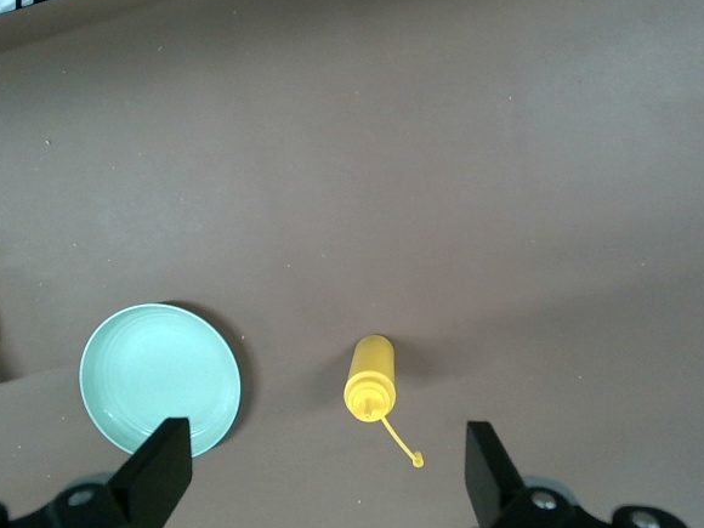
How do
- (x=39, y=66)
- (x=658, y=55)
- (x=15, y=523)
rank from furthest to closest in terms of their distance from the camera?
(x=39, y=66) → (x=658, y=55) → (x=15, y=523)

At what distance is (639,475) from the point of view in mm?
560

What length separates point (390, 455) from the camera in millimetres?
584

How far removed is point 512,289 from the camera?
545 mm

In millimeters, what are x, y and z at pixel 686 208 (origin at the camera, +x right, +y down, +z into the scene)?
(379, -63, 518)

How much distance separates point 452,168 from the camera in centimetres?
53.4

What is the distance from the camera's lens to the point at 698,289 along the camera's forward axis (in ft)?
1.730

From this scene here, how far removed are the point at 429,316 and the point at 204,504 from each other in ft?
1.251

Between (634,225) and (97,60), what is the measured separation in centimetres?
65.1

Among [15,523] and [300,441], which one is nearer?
[15,523]

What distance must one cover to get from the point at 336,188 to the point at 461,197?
0.145 m

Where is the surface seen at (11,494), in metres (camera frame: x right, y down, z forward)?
(-0.451, 0.306, 0.631)

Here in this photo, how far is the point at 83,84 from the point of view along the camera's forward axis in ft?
1.825

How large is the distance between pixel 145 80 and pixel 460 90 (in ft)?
1.200

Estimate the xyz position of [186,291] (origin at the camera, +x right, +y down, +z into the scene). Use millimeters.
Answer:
(-202, 34, 578)

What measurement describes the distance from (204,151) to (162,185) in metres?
0.066

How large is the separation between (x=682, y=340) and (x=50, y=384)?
30.69 inches

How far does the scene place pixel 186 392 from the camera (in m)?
0.585

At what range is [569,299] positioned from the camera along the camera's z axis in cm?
54.0

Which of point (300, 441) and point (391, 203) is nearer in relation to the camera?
point (391, 203)

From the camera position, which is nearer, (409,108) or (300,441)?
(409,108)

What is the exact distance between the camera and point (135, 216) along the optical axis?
57.1cm

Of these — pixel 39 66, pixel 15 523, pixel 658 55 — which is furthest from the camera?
pixel 39 66
